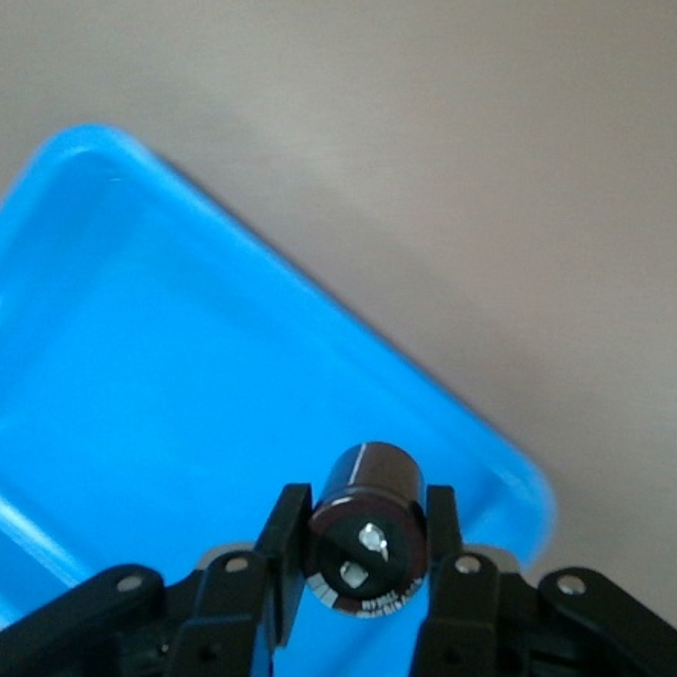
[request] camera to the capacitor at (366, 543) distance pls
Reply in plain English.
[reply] Along the camera's viewing axis, the capacitor at (366, 543) is 0.132 metres out.
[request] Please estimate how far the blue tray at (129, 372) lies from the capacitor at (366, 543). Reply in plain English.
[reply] Straight-line distance, the blue tray at (129, 372) to the capacitor at (366, 543): 0.266 metres.
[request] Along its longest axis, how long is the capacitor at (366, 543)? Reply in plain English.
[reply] Tip to tip, the capacitor at (366, 543) measures about 0.045 metres.
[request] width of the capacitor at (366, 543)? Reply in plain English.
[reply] For the capacitor at (366, 543), the width is 0.026 metres.
